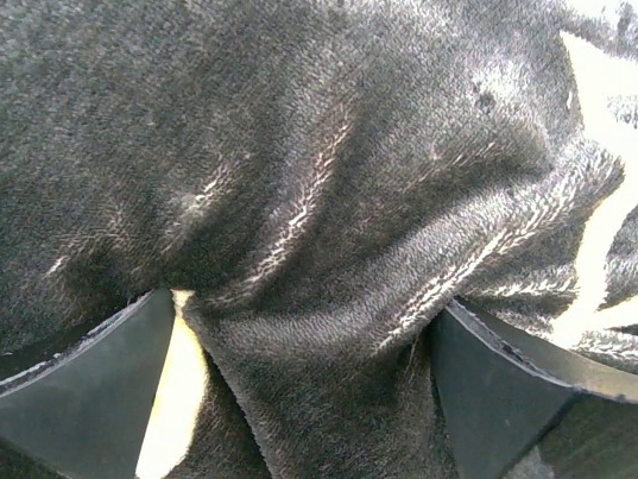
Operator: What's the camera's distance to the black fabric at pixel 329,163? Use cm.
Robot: 11.8 cm.
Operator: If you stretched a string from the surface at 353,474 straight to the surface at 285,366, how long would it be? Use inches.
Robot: 1.5 in.
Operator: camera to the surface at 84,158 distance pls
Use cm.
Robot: 10.8 cm.
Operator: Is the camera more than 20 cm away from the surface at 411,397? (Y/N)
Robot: N.
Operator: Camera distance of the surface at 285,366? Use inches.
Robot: 4.9 in.
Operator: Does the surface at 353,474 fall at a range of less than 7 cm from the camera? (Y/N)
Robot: N.
